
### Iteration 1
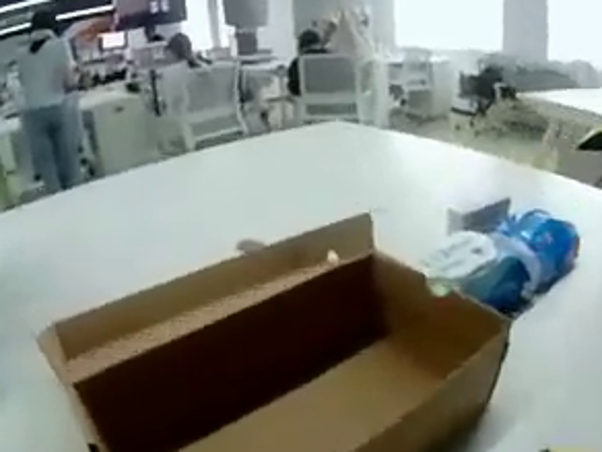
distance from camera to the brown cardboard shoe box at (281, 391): 36 centimetres
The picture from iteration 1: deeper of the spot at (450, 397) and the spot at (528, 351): The spot at (528, 351)

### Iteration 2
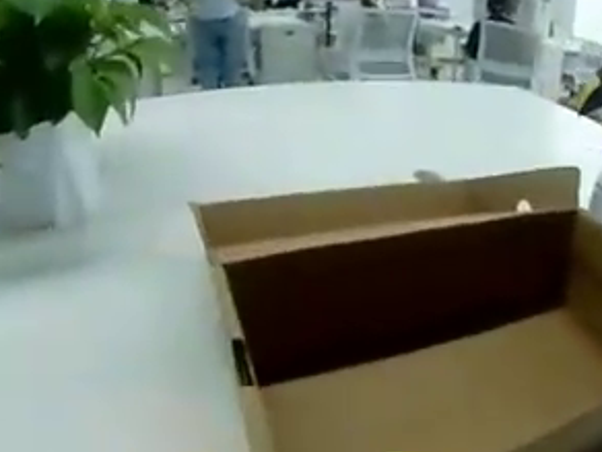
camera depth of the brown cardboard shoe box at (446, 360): 29 centimetres
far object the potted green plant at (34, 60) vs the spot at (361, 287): The potted green plant at (34, 60)

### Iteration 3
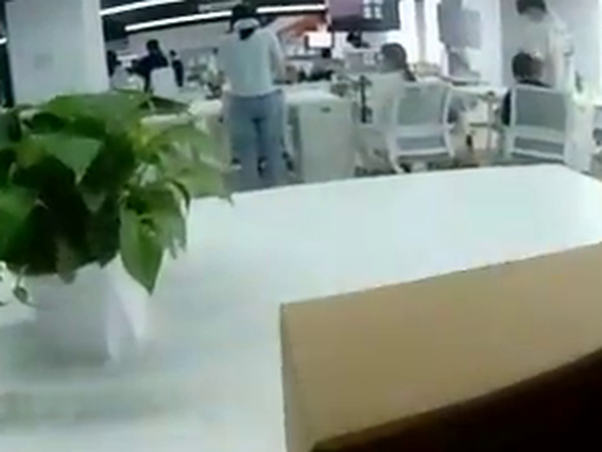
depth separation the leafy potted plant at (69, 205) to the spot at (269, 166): 252 centimetres
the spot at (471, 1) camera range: 537 centimetres
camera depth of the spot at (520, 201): 86 centimetres
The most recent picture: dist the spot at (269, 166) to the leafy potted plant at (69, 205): 255 centimetres
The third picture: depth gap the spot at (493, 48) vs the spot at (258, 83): 294 centimetres
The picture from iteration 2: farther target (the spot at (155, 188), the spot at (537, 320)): The spot at (155, 188)
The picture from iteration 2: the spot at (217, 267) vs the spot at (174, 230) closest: The spot at (217, 267)
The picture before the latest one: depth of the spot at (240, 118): 78 centimetres
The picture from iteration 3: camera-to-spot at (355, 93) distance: 333 centimetres
